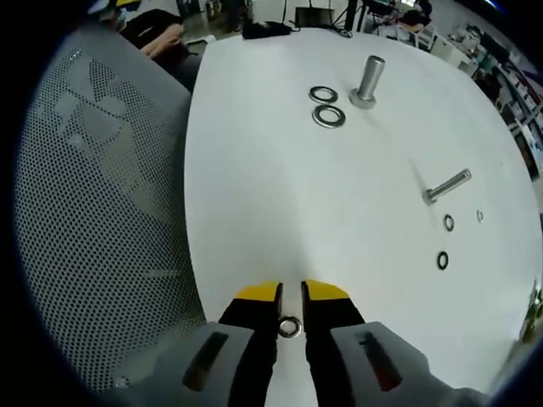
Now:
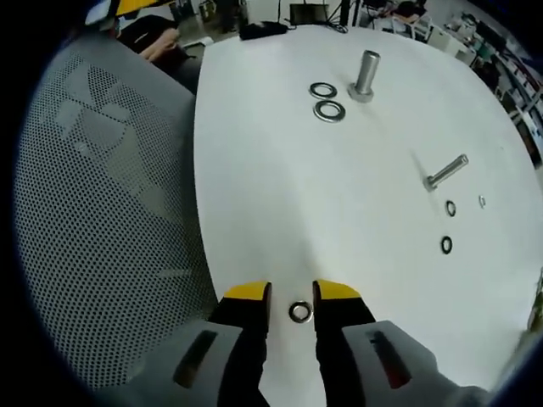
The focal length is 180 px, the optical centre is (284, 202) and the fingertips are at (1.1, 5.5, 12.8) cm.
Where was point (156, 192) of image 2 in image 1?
[148, 190]
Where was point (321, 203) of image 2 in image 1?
[317, 210]
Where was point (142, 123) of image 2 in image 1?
[137, 118]
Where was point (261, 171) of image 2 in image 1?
[255, 175]
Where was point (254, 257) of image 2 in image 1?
[244, 261]
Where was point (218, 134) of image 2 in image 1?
[212, 134]
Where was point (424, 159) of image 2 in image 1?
[424, 171]
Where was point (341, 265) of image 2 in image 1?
[336, 271]
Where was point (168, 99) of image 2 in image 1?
[165, 96]
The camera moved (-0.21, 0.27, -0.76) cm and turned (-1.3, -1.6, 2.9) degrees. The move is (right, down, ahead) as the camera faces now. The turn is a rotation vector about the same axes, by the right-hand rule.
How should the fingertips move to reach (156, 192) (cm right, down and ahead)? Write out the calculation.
Match in image 1: (148, 190)
Lens distortion: too large to triangulate
Estimated depth ≈ 14.8 cm
Right of the camera ≈ -12.9 cm
Down from the camera ≈ -1.0 cm
Offset = (right, down, depth) - fingertips = (-12.9, -1.0, 14.8) - (1.1, 5.5, 12.8) = (-14.0, -6.5, 2.0) cm
Is that point where the fingertips would close? no
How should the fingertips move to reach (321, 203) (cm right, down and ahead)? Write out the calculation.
Match in image 1: (317, 210)
Lens distortion: small
Without the rotation = (317, 210) rotated by (1.3, 1.6, -2.9) degrees = (322, 204)
Shift in x = 322 - 321 = 1 px, too small to triangulate
Estimated depth ≈ 14.9 cm
Right of the camera ≈ 3.2 cm
Down from the camera ≈ 0.0 cm
Offset = (right, down, depth) - fingertips = (3.2, 0.0, 14.9) - (1.1, 5.5, 12.8) = (2.1, -5.5, 2.1) cm
Is that point where the fingertips would close? no
